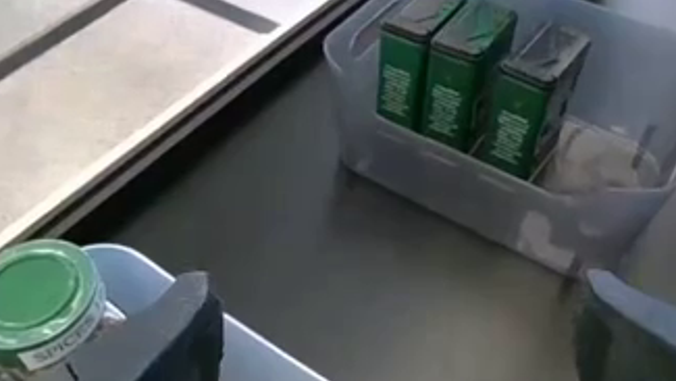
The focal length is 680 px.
Length of the straight line joining point <238, 361> and point <479, 230> (cm)? Just the number.
Answer: 17.2
What's the distance between point <390, 75> and point <71, 121> (cm)? Just the number.
Answer: 148.9
What's the camera depth reading for point <329, 26> (cm)? Just the number.
Answer: 52.3
Looking at this photo, is point <238, 361> or point <290, 173> farther from where the picture was taken?
Answer: point <290, 173>
